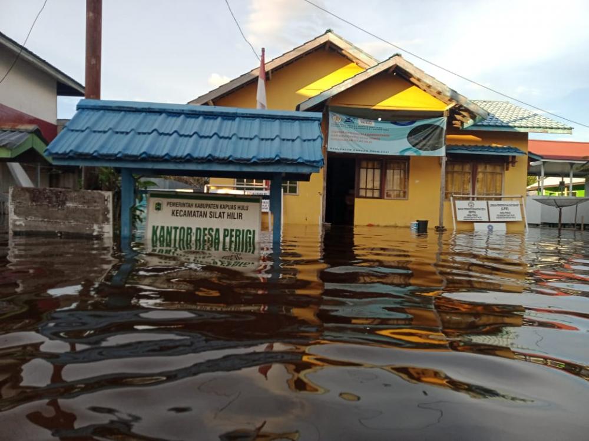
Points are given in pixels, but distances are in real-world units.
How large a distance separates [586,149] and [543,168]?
3.06 meters

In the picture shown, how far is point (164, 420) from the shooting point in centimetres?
137

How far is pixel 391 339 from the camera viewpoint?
2232mm

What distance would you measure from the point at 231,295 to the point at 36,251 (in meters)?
2.90

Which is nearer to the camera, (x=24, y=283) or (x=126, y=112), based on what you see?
(x=24, y=283)

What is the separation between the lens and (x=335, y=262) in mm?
4992

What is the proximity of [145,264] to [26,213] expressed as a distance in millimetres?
2420

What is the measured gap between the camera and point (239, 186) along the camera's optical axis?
488 inches

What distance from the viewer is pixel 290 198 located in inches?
534

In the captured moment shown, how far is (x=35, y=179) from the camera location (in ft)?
50.6

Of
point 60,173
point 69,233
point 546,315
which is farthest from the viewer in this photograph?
point 60,173

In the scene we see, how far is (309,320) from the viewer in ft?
8.21

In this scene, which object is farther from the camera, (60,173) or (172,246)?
(60,173)

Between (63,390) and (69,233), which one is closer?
(63,390)

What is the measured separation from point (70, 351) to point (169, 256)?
2.77 m

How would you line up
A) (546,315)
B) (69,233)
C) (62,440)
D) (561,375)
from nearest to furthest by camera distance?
(62,440), (561,375), (546,315), (69,233)

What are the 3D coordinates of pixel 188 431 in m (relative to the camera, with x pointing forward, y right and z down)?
(1.31, -0.33, 0.65)

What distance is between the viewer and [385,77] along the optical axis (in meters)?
13.4

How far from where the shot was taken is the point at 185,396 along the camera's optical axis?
1521 millimetres

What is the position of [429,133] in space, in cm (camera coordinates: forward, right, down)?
(1267, 401, -259)

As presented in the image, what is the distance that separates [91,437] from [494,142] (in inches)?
601

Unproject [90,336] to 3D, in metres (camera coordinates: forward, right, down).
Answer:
(2.10, -1.00, 0.57)

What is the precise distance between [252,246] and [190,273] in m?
1.39
